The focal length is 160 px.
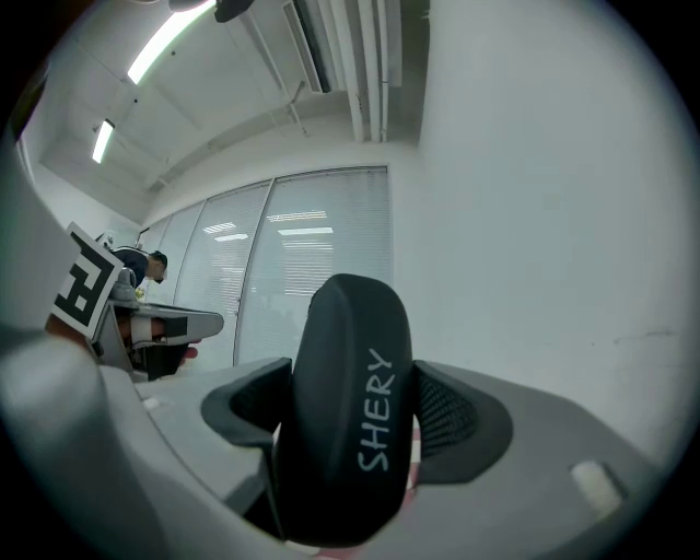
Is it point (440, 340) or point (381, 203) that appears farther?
point (381, 203)

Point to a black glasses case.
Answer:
(343,417)

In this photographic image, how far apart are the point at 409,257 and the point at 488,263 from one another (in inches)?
21.04

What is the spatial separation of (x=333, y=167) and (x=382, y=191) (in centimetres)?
49.9

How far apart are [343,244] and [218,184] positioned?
6.229ft

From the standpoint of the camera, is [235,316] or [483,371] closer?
[483,371]

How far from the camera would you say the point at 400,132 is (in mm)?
1285

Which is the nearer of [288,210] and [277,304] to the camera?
[277,304]

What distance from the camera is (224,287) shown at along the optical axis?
1.135 meters

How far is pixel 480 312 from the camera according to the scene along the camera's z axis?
0.471 meters

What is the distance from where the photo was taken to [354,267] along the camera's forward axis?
1.016 meters

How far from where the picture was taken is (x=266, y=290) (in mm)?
1075

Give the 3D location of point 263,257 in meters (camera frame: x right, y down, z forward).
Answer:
(-0.677, -0.174, 1.150)

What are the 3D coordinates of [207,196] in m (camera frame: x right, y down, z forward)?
(-1.774, -1.030, 1.496)

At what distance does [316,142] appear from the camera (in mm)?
1398

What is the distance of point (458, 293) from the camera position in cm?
64.1

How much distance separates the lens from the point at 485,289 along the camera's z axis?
1.496 ft

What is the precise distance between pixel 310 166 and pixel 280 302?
1209 millimetres
